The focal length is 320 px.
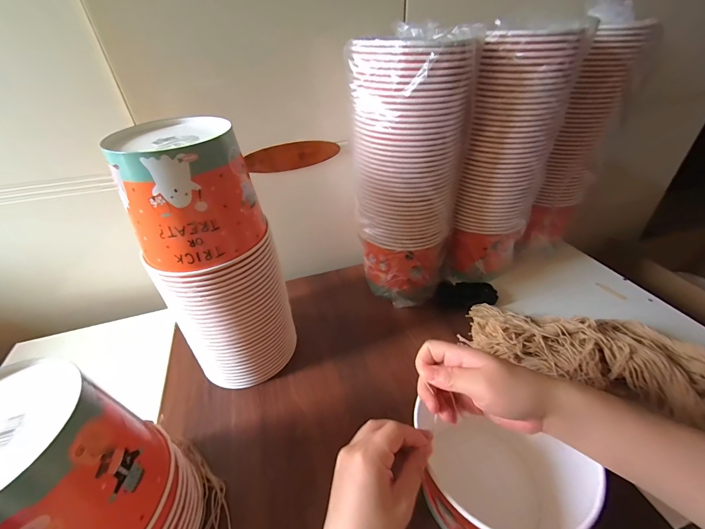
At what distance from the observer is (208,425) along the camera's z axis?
1.482ft

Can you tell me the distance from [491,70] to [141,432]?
595 millimetres

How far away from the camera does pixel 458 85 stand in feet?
1.333

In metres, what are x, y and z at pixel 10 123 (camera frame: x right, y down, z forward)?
(-0.715, -0.295, 0.658)

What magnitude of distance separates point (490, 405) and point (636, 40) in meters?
0.625

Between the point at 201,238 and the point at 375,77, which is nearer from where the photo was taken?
the point at 201,238

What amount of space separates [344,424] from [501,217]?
0.437 m

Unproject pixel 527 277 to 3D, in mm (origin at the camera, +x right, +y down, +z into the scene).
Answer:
(370, 28, 669)

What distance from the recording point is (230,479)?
39.5cm

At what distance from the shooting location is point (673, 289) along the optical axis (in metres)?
0.859

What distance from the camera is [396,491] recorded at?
24.4 centimetres

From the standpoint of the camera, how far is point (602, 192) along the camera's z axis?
104.8cm

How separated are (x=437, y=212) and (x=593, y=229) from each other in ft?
3.055

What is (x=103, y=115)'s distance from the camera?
30.26 inches

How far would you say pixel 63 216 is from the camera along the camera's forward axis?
0.730 m

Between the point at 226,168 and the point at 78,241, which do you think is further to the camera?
the point at 78,241

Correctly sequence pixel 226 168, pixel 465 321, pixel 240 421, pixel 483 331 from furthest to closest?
pixel 465 321
pixel 483 331
pixel 240 421
pixel 226 168

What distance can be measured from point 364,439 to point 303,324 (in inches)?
14.16

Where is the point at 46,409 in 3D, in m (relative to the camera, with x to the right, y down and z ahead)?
(-0.235, 0.112, 0.243)

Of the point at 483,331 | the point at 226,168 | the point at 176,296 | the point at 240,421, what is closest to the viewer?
the point at 226,168

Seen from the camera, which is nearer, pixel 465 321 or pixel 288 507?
pixel 288 507

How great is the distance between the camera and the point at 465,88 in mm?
419

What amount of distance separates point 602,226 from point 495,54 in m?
0.969
